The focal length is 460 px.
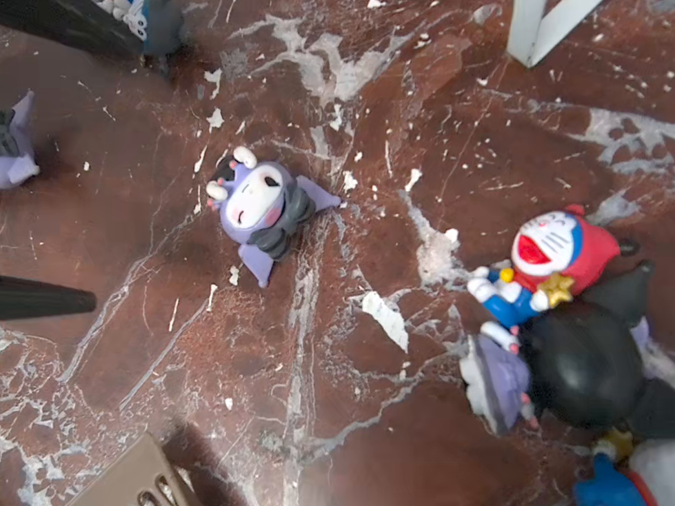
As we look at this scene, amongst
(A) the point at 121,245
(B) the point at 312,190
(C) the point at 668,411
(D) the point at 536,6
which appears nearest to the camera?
(C) the point at 668,411

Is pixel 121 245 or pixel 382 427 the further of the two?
pixel 121 245

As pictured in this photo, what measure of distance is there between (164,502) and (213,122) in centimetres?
17.5

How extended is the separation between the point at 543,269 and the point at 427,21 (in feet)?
0.41

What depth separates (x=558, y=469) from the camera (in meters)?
0.17

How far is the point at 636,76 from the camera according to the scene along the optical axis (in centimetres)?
20.2

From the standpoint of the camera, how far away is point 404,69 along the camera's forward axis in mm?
227

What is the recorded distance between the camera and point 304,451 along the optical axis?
7.47 inches

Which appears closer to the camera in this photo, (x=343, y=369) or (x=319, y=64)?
(x=343, y=369)

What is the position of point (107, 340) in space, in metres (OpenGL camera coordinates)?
(-0.119, -0.042, -0.225)

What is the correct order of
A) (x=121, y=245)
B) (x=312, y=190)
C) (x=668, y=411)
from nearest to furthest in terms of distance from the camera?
(x=668, y=411), (x=312, y=190), (x=121, y=245)

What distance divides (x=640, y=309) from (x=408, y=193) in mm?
92

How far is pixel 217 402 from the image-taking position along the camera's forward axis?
204 mm

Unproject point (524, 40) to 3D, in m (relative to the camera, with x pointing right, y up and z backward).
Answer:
(0.072, 0.077, -0.198)

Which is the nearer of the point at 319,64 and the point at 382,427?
the point at 382,427

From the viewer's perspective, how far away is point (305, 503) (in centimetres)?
18.4

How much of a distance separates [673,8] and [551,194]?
0.275 ft

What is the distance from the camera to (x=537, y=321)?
16.4cm

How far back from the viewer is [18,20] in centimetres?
15.0

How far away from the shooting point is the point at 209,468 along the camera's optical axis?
0.644 ft

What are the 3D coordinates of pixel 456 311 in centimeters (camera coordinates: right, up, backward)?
(4.6, -2.3, -19.3)

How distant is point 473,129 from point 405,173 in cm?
3.3

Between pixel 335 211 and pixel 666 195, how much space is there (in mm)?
125
